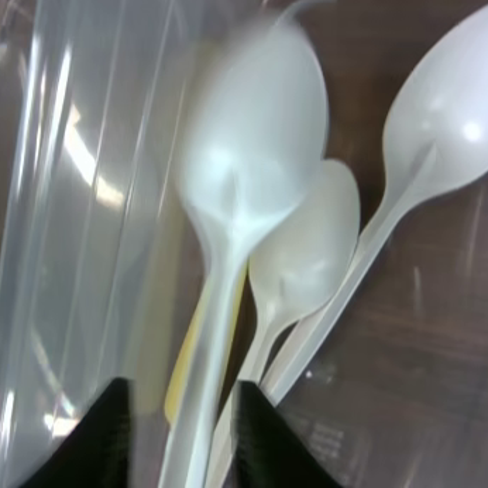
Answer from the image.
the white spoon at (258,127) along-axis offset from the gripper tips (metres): 0.089
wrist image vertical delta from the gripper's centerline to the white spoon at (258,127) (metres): up: 0.038
